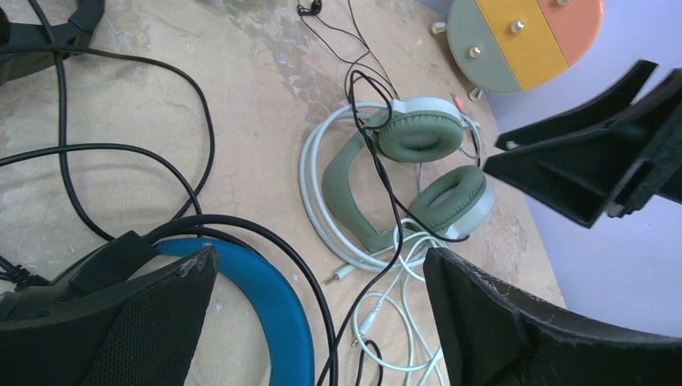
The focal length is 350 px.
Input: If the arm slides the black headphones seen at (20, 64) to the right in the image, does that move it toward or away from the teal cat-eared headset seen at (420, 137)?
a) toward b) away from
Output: a) toward
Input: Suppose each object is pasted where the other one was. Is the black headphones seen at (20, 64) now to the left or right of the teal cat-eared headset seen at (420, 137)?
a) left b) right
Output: b) right
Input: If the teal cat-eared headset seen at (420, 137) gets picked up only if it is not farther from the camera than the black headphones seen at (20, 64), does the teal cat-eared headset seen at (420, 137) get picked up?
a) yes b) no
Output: b) no
